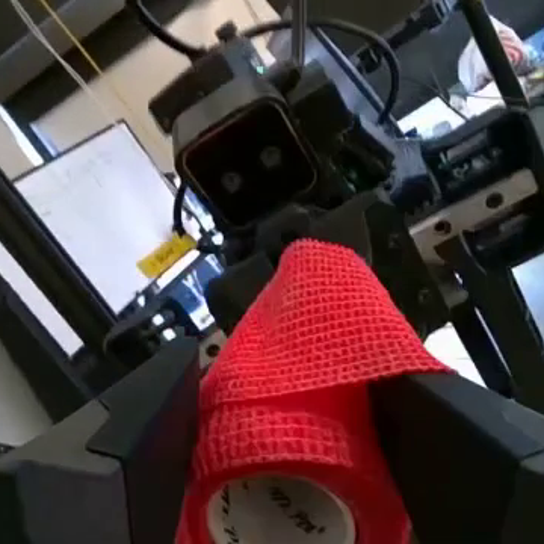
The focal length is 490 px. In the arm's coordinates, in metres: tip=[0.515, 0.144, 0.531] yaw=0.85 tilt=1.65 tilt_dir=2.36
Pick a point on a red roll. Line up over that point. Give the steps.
Red roll: pixel (301, 333)
Where the gripper would land: (288, 356)
Error right in the image ≈ 0.006 m
Error up in the image ≈ -0.007 m, after correcting for the viewing angle (in raw pixels, the point is above the landing spot)
Image right, in the arm's axes = (cos(yaw), sin(yaw)) = (cos(0.85), sin(0.85)) = (0.660, 0.751)
Image up, in the arm's axes = (-sin(yaw), cos(yaw)) = (-0.751, 0.660)
Move = error right × image right + error up × image up = 0.006 × (0.660, 0.751) + (-0.007) × (-0.751, 0.660) = (0.009, 0.000) m
New position = tip + move = (0.515, 0.144) + (0.009, 0.000) = (0.524, 0.144) m
Distance to move = √(0.009² + 0.000²) = 0.009 m
Lined up before moving (within 0.02 m)? 0.009 < 0.02, so yes
